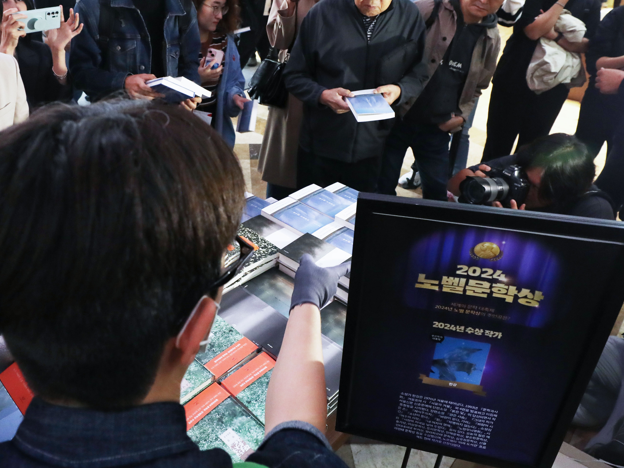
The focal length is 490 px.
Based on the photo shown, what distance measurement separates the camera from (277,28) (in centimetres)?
296

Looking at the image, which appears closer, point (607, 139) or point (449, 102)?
point (449, 102)

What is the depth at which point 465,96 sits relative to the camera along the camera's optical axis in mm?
2952

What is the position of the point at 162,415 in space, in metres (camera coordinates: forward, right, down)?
(0.58, -0.18, 0.22)

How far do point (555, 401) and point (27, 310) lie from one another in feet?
3.06

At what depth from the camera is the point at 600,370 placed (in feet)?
7.16

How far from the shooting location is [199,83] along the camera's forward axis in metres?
2.82

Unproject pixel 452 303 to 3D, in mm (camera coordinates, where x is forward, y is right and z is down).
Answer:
(899, 232, 117)

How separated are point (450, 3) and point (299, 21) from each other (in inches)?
33.7

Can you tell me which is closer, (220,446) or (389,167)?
(220,446)

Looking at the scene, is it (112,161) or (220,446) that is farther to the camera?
(220,446)

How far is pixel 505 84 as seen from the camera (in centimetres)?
335

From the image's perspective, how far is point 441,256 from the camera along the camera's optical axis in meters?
0.85

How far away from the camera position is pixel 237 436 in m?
1.17

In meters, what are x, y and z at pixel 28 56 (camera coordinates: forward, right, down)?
(2.27, -1.43, -0.90)

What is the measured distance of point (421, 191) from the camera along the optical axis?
387 centimetres

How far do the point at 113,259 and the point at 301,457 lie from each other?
36cm

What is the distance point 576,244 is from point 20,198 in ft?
2.56

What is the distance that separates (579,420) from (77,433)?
2176 mm

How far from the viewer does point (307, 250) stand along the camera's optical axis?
1.65 m

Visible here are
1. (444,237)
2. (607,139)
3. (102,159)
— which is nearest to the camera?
(102,159)

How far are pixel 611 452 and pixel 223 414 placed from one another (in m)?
1.28

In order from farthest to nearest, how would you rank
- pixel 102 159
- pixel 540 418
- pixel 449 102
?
pixel 449 102
pixel 540 418
pixel 102 159
